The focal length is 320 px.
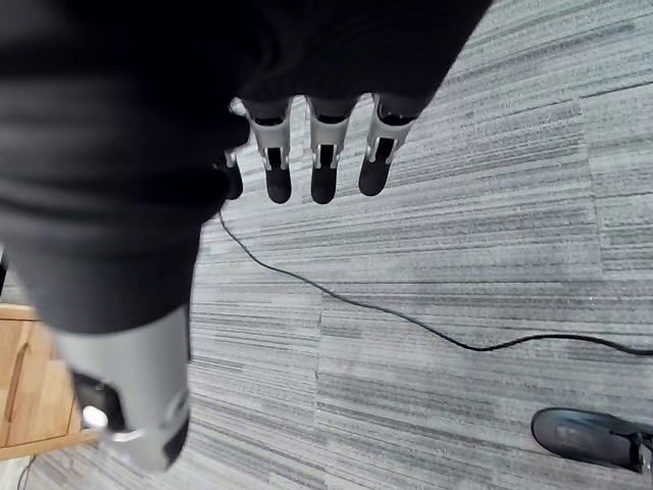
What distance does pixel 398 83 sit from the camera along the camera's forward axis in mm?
80

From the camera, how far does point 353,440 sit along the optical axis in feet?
1.926

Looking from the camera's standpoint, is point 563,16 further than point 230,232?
No

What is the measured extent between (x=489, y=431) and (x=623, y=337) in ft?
0.727

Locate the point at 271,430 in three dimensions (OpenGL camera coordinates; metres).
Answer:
(-0.101, -0.357, -0.685)

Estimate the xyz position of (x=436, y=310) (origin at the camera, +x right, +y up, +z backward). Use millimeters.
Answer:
(199, -81, -544)

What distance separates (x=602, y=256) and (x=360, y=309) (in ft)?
1.220

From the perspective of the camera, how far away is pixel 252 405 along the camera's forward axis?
2.367 ft

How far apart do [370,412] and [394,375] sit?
0.274ft

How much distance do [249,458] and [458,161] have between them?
2.436ft

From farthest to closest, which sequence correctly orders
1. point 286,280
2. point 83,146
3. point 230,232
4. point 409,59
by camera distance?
1. point 230,232
2. point 286,280
3. point 409,59
4. point 83,146

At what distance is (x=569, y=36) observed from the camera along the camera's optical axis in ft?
1.680

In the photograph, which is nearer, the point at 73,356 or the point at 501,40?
the point at 73,356

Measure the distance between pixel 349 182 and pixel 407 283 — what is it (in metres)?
0.255

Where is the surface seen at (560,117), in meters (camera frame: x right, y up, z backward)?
(0.376, 0.227, -0.499)

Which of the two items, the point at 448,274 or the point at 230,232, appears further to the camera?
the point at 230,232

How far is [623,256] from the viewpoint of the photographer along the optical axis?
434 mm

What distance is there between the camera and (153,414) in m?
0.074

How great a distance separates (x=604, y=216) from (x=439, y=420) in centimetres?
38.7

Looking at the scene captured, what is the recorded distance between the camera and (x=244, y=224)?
0.845 metres

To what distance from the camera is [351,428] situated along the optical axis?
0.593 meters

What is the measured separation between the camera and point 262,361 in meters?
0.726

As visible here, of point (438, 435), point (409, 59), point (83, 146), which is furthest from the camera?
point (438, 435)
